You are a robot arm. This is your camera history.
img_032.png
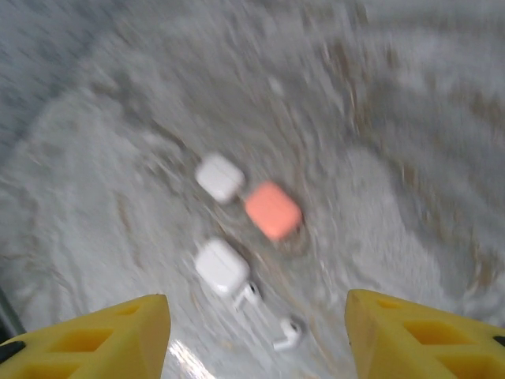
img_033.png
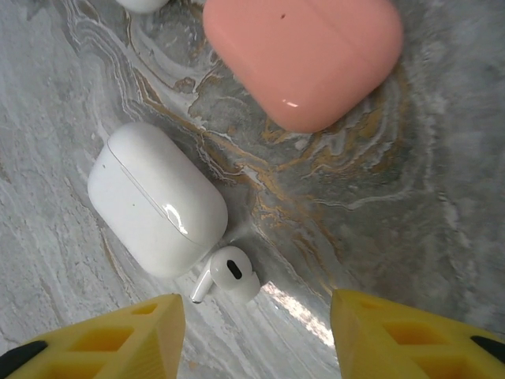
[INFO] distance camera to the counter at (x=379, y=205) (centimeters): 10.0
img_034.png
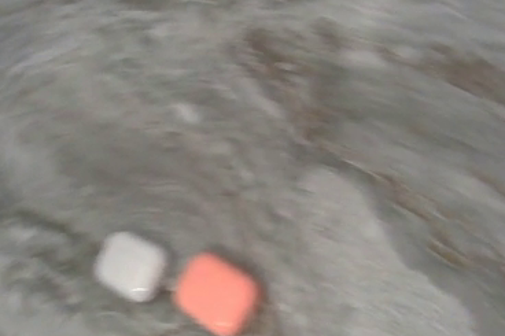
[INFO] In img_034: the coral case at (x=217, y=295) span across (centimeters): 5.9
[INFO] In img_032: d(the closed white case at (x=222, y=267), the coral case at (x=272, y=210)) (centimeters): 7.7
